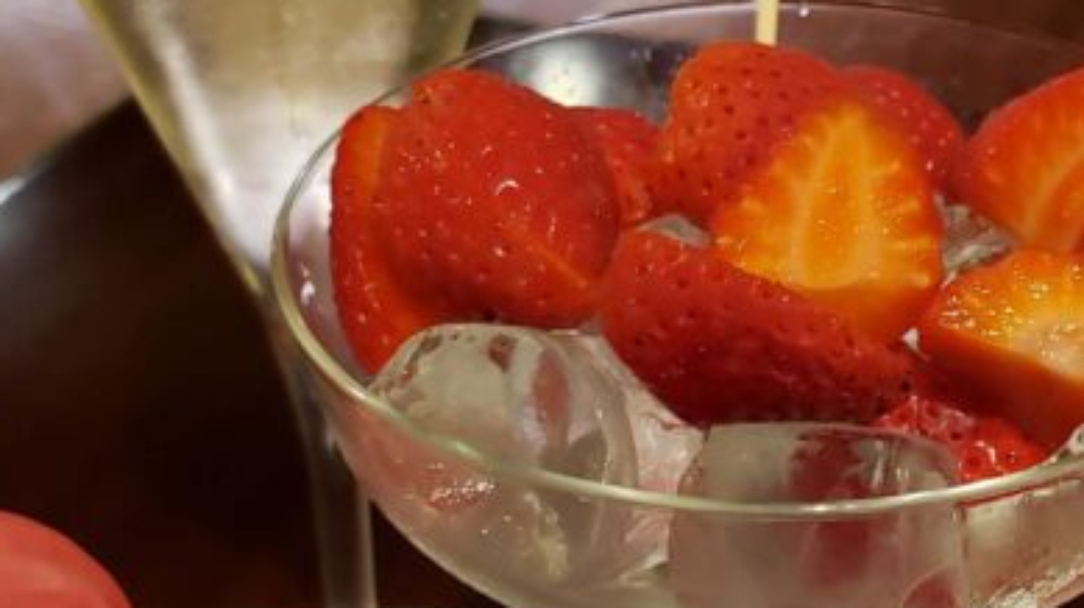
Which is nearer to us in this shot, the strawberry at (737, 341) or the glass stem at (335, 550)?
The strawberry.
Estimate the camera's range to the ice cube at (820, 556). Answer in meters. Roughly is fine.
0.27 m.
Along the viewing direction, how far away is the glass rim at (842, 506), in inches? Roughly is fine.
10 in.
